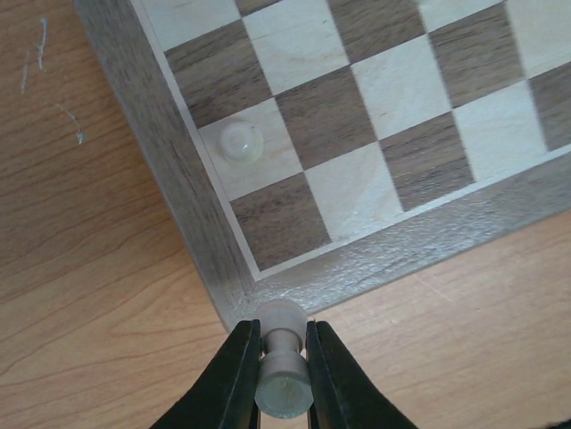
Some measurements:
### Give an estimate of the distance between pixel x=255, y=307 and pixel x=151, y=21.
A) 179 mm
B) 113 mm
B

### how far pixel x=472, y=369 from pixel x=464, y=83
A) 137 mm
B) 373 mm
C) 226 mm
A

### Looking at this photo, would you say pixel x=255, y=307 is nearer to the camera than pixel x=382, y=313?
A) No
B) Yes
B

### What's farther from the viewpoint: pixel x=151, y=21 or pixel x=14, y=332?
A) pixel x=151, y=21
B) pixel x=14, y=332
B

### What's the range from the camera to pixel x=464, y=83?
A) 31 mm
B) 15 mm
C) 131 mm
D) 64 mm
C

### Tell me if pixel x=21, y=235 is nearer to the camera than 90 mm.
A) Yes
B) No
B

